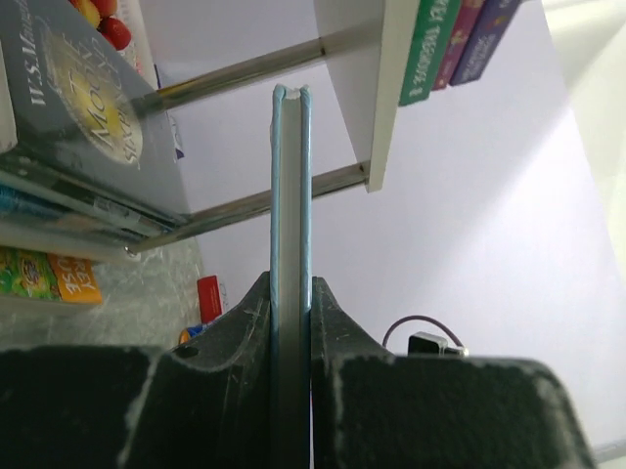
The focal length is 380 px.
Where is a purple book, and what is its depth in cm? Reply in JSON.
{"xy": [496, 14], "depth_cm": 19.1}
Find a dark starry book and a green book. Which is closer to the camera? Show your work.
Dark starry book: pixel (88, 142), depth ≈ 25.5 cm
Green book: pixel (435, 14), depth ≈ 17.3 cm
Comparison: 17.3 < 25.5
Closer: green book
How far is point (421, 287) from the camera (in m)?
0.826
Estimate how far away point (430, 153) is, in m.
0.844
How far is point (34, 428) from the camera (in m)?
0.030
